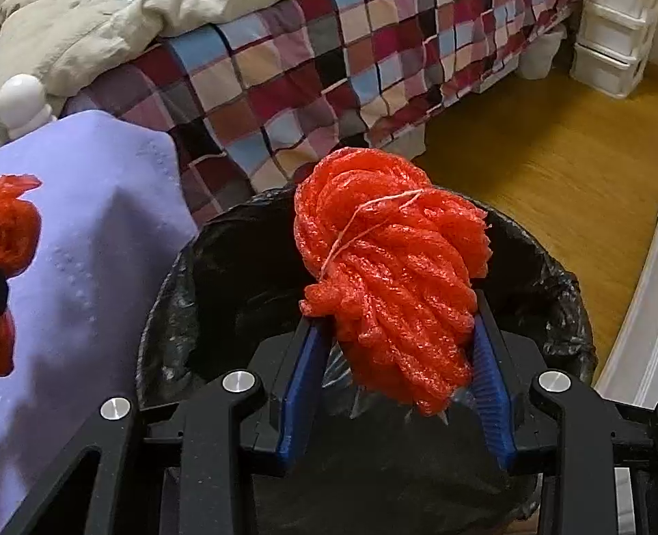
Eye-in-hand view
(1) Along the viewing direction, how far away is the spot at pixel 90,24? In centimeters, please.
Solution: Around 36.4 cm.
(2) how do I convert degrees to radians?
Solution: Multiply the degrees by pi and divide by 180.
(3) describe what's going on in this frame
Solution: A black gripper with blue pads is holding a shiny red-orange bundle of twisted strands over a bin with a black liner. A bed with a checked cover is behind it, and a lilac surface is on the left. The floor is wood-coloured, with white plastic containers in the top right corner.
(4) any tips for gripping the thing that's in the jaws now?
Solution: Squeeze it gently but steadily around the middle, since it looks soft and loose strands could slip or snag.
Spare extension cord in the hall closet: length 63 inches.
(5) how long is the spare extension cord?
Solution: 63 inches
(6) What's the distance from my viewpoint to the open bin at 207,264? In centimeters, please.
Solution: Around 29.4 cm.
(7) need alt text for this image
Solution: A two-jaw gripper holds a red-orange twisted bundle above a bin lined with a black bag in a bedroom.
